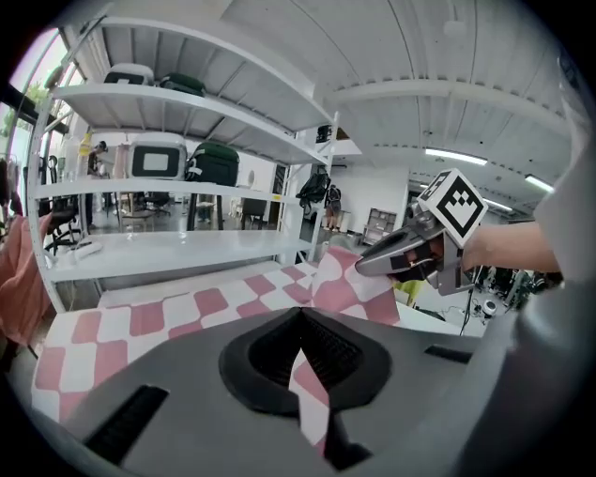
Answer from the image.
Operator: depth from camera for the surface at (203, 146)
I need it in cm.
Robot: 62.8 cm.
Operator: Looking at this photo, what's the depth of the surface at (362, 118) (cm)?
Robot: 206.3 cm.
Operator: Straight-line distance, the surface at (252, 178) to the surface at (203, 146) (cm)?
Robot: 348.5 cm.
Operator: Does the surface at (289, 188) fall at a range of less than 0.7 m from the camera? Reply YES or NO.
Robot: NO.
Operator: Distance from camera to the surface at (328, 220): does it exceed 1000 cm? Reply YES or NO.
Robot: NO.
